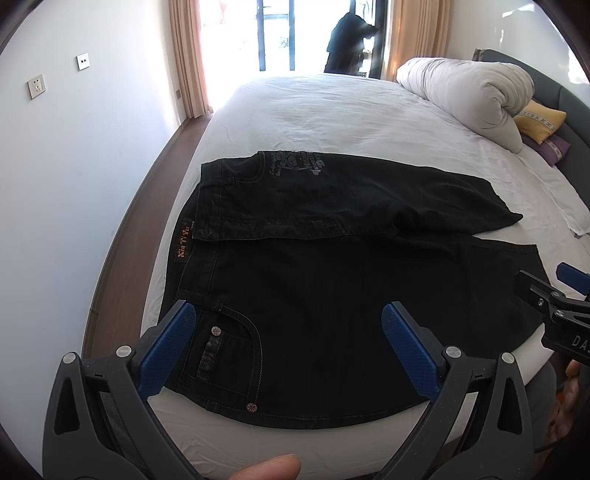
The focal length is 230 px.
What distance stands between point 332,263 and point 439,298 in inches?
6.55

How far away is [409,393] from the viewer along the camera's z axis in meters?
0.191

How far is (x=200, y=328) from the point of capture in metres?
0.228

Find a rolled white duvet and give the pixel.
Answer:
(472, 92)

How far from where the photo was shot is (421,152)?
0.572 meters

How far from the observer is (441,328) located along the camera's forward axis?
0.786ft

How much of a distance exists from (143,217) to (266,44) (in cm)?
268.0

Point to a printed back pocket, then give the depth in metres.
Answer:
(295, 163), 0.424 metres

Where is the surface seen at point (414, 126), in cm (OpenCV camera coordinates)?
(48.1, -44.2, 71.2)

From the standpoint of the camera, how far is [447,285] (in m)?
0.279

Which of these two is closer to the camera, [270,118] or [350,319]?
[350,319]

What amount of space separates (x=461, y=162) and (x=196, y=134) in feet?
7.430

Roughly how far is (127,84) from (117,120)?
261mm

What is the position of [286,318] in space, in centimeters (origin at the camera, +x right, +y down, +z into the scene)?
(-0.3, 8.6, 24.5)

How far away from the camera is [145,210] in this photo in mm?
1338

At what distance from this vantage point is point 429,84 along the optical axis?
38.43 inches

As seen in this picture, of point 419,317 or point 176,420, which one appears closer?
point 176,420

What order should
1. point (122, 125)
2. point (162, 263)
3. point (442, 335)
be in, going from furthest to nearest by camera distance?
point (122, 125) → point (162, 263) → point (442, 335)

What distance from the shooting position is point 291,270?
285mm
